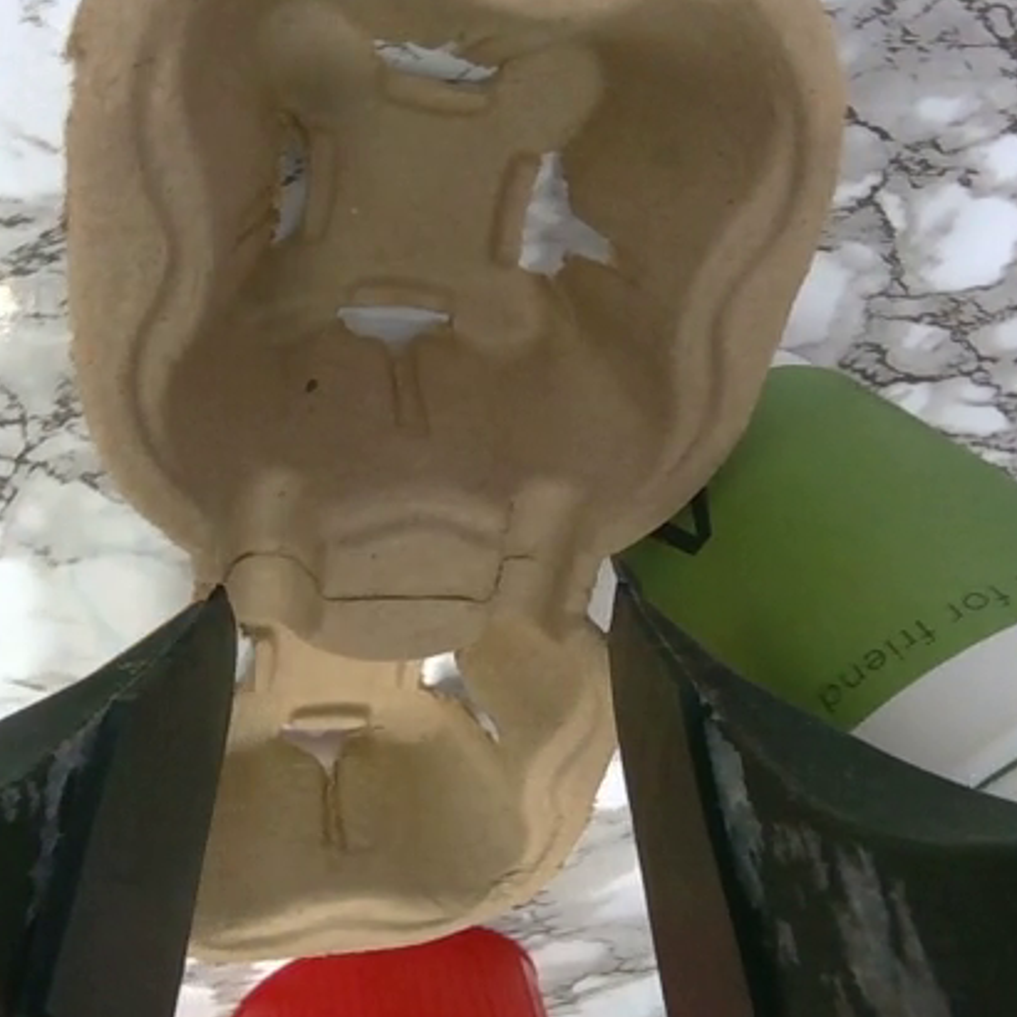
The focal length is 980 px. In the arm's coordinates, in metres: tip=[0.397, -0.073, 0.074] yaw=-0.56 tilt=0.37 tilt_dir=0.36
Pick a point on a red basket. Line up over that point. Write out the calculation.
Red basket: at (450, 1005)
Going straight down, the gripper lands at: (404, 565)
Gap right in the image ≈ 0.010 m
Gap up in the image ≈ -0.186 m
Image right, in the arm's axes = (cos(yaw), sin(yaw)) = (cos(-0.56), sin(-0.56)) = (0.847, -0.531)
Image up, in the arm's axes = (-sin(yaw), cos(yaw)) = (0.531, 0.847)
Move = gap right · image right + gap up · image up = 0.010 · (0.847, -0.531) + (-0.186) · (0.531, 0.847) = (-0.090, -0.163) m
Goal = tip + move = (0.397, -0.073) + (-0.090, -0.163) = (0.307, -0.236) m
Length of the move = √((-0.090)² + (-0.163)²) = 0.186 m
Lined up before moving (within 0.02 m)? 0.186 ≥ 0.02, so no
